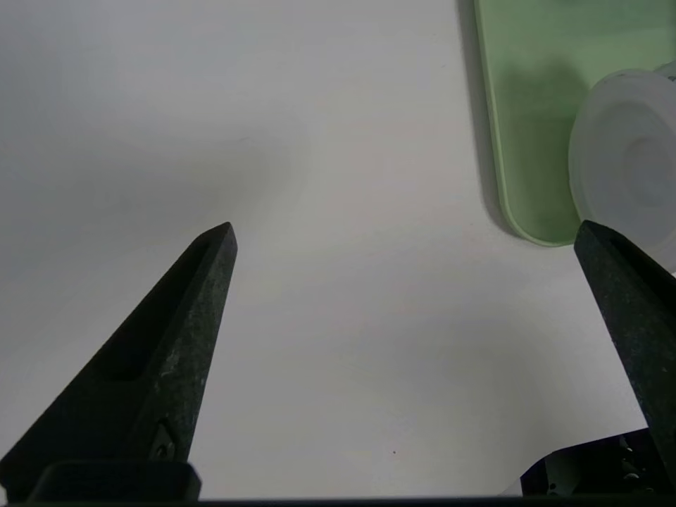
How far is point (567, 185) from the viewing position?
0.926ft

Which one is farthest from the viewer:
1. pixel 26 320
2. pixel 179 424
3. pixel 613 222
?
pixel 26 320

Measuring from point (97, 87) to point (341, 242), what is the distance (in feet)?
0.54

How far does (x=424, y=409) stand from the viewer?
294 millimetres

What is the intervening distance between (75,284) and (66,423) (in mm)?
235

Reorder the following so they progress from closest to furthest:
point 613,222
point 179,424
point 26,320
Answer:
1. point 179,424
2. point 613,222
3. point 26,320

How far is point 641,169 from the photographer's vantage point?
0.715 feet

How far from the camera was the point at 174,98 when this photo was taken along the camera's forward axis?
0.27 meters

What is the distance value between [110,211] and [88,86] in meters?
0.07

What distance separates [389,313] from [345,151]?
10.4cm

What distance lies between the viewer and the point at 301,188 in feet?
0.90

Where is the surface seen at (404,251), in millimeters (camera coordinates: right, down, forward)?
(42, -2, 282)

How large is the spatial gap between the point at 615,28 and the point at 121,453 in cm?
33.9

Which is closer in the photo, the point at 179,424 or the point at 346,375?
the point at 179,424

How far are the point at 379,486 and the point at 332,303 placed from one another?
127 millimetres

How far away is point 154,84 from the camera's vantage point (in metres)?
0.27

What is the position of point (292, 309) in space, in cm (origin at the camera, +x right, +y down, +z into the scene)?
(-2.7, 3.4, 28.3)

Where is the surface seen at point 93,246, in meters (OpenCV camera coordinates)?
(-0.142, -0.004, 0.274)

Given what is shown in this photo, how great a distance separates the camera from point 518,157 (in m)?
0.28

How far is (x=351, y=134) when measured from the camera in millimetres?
274

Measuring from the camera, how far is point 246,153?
272 millimetres

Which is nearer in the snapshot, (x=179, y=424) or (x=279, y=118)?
(x=179, y=424)
